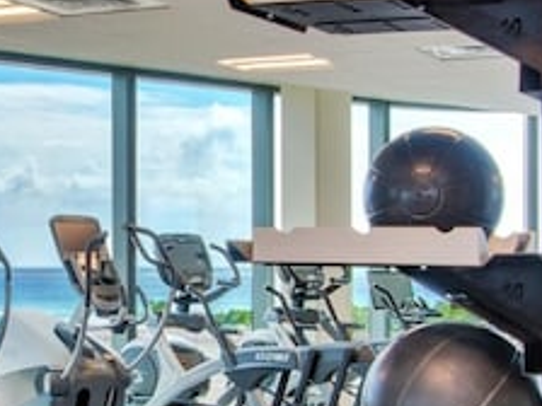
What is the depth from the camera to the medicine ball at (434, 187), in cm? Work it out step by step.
Edge pixels: (364, 182), (503, 181)
Physical size parallel to the image plane ≈ 28.8 cm
Size in the image = √((503 − 364)² + (182 − 181)²) = 139 px
Focal length ≈ 1370 px
Distance from the camera = focal length × physical size ÷ size in the image = 1370 × 28.8 ÷ 139 = 283.9 cm
